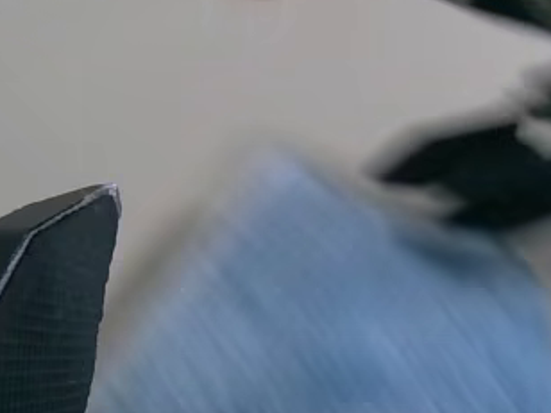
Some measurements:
### Which is the more distant of the spot at column 492, row 356 and the spot at column 505, row 152?
the spot at column 505, row 152

### Which is the more distant of the spot at column 229, row 290 and the spot at column 449, row 285?
the spot at column 449, row 285

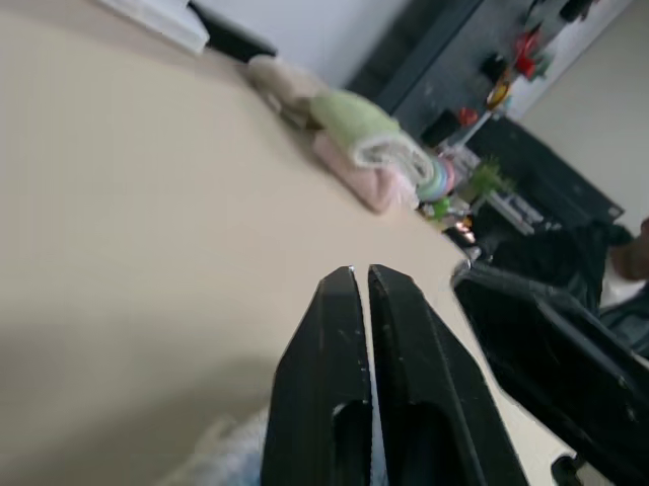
### Which is the more distant of the spot at column 424, row 334 and the spot at column 16, row 305?
the spot at column 16, row 305

### Which is the more distant of the spot at column 386, row 437 and the spot at column 566, row 258?
the spot at column 566, row 258

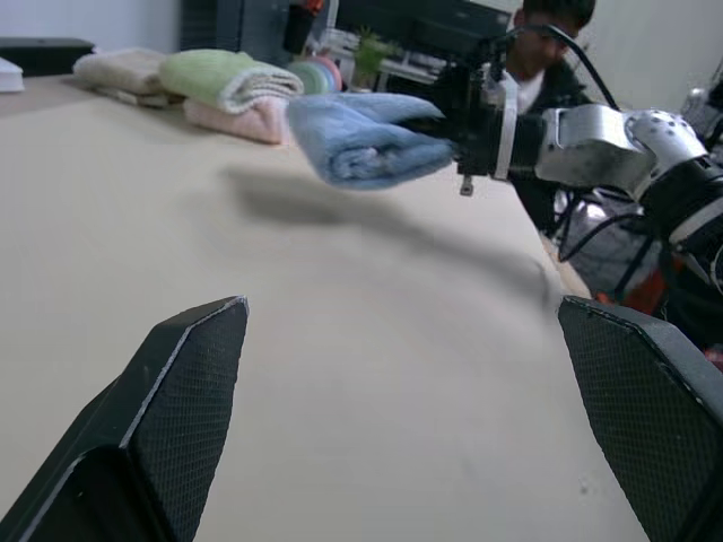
### Which is the more distant of the spot at column 508, row 166 and the spot at column 641, row 409?
the spot at column 508, row 166

### Which is the more distant of the spot at column 496, row 490 and the spot at column 541, row 300?
the spot at column 541, row 300

